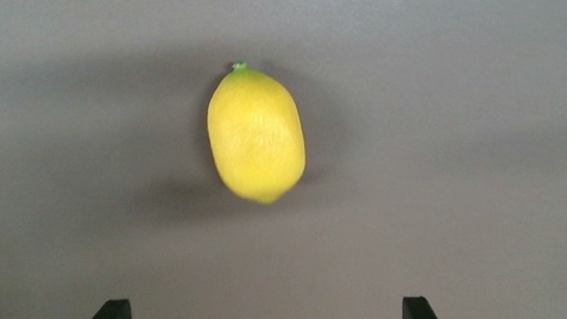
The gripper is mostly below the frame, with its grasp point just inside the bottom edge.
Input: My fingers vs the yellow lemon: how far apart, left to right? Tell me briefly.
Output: Best guess: 0.012 m left.
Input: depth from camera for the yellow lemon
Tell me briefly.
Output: 0.276 m from the camera.
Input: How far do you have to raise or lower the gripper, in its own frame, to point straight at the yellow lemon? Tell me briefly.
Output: Jog 0.048 m up.
